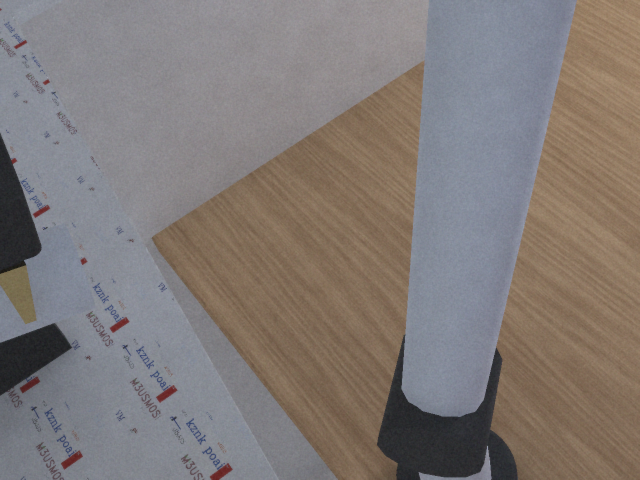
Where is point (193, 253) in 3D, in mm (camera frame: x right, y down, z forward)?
(-142, 15, 1041)

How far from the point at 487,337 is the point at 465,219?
12.9cm

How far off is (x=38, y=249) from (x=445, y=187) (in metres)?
0.285

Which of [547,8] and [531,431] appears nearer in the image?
[547,8]

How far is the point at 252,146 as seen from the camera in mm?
1076

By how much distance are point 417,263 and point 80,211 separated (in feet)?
5.739

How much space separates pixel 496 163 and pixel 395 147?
2.161 feet

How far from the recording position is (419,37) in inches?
44.51

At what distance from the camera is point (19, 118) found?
2413mm

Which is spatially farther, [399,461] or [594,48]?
[594,48]

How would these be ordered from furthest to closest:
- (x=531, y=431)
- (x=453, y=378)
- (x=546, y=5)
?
(x=531, y=431) > (x=453, y=378) > (x=546, y=5)

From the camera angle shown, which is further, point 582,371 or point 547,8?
point 582,371

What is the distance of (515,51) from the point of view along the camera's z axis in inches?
14.51

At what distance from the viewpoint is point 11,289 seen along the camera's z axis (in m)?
0.620

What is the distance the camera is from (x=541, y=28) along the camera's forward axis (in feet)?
1.186

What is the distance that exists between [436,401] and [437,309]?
11.5 centimetres

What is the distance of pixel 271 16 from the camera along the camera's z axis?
3.215 feet

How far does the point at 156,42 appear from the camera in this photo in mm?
916

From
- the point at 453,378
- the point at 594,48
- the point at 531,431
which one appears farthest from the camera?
the point at 594,48

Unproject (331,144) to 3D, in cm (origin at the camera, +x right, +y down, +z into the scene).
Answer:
(1.4, -11.3, 110.2)

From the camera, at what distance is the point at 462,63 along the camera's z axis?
380mm

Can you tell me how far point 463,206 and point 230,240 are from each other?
24.18 inches

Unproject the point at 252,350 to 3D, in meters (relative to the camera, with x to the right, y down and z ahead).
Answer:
(-0.069, 0.112, 0.945)
